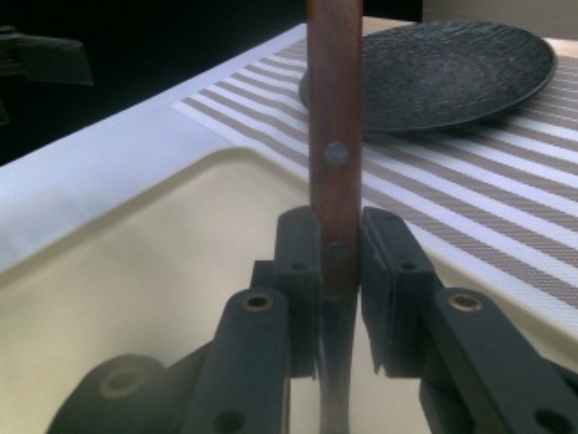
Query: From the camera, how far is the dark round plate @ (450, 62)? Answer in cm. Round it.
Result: 35 cm
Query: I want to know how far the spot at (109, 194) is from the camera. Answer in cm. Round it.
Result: 34 cm
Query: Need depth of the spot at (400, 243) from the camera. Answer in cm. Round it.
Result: 8 cm
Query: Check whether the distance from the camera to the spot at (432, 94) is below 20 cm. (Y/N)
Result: N
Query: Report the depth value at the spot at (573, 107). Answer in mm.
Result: 276 mm
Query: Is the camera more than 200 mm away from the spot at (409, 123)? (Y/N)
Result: Y
